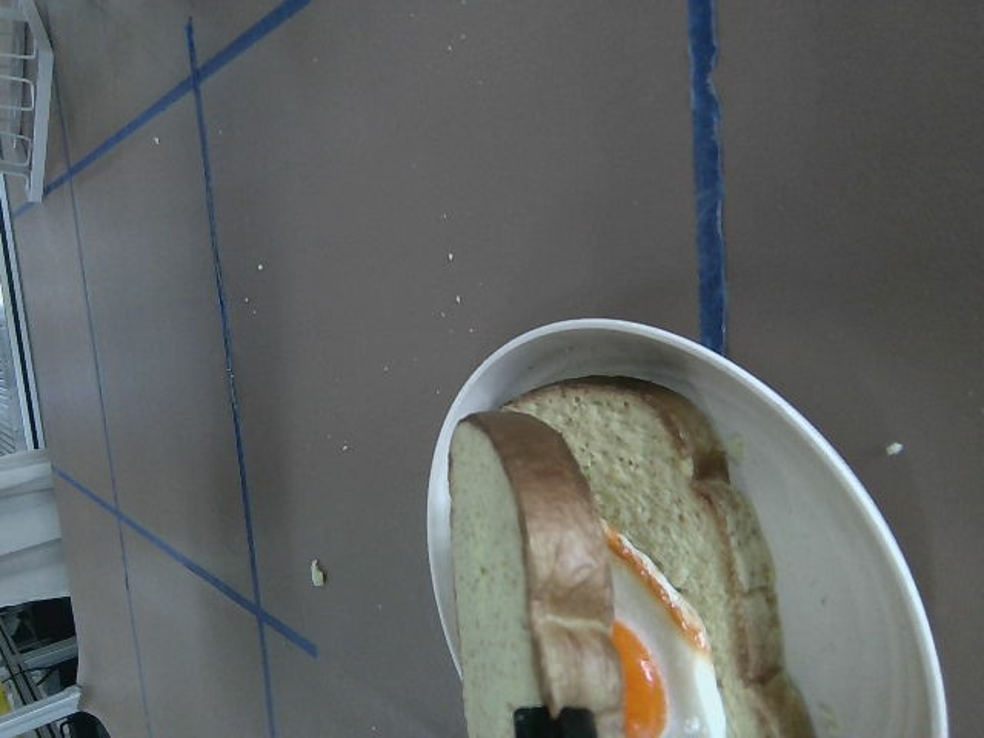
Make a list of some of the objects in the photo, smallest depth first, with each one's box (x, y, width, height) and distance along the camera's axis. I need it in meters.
- white bowl: [427, 320, 522, 418]; 0.197 m
- fried egg: [606, 526, 120, 212]; 0.216 m
- white wire rack: [0, 0, 54, 201]; 0.824 m

